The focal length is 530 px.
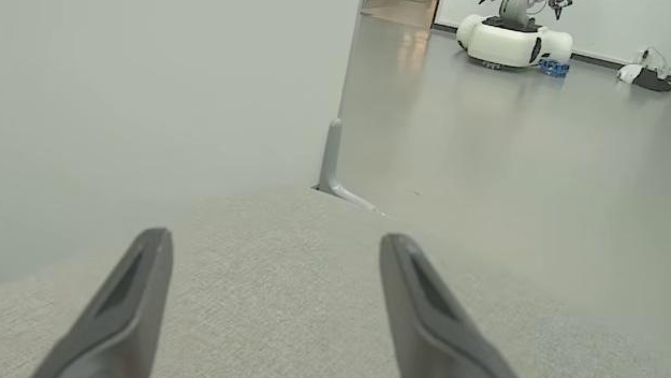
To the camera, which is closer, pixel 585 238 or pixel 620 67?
pixel 585 238

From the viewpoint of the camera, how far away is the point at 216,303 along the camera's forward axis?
0.357 m

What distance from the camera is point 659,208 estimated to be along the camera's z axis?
185.5 centimetres

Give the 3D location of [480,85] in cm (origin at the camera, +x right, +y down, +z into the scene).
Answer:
(75.4, -54.6, 295.0)

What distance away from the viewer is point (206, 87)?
88.0 centimetres

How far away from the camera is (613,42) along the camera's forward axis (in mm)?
3552

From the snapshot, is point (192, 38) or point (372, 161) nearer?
point (192, 38)

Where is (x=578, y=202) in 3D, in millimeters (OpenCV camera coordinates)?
(763, 46, 1785)

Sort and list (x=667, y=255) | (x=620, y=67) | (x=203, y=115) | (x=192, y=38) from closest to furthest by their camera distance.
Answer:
1. (x=192, y=38)
2. (x=203, y=115)
3. (x=667, y=255)
4. (x=620, y=67)

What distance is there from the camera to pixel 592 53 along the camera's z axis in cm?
361.7

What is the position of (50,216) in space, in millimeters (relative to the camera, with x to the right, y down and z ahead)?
(-413, 38, 712)

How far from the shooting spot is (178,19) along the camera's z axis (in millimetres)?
787

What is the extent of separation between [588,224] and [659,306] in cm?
37.2

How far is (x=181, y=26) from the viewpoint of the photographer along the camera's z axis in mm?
795

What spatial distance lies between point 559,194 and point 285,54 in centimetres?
118.0

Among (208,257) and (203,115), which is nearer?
(208,257)

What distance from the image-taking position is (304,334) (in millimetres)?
346

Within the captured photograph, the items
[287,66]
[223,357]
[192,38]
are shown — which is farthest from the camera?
[287,66]

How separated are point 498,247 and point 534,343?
105.8cm

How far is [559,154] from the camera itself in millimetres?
2163

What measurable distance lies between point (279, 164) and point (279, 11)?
1.048 ft

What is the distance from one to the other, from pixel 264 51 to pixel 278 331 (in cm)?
72.3

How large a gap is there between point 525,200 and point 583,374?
140.8 centimetres
